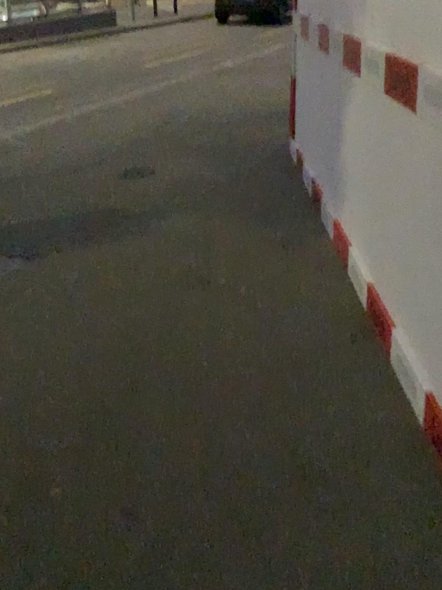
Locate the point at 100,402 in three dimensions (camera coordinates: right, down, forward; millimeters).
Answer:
(-432, 384, 2918)

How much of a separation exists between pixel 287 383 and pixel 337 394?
195 mm

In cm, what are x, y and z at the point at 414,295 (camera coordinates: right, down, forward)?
(68, 0, 288)

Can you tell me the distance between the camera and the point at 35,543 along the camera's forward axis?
2.21 metres

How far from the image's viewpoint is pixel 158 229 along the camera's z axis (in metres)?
4.75

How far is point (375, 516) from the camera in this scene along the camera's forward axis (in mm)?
2265

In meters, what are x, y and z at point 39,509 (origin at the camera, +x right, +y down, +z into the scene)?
(-0.52, 0.62, 2.35)

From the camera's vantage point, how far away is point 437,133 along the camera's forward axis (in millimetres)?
2459

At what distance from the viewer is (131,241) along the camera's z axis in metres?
4.58

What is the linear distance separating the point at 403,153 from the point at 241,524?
57.7 inches

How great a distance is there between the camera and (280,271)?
4.08m

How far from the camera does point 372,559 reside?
2108 millimetres

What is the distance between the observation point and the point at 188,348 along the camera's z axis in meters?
3.30

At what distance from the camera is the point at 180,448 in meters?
2.62
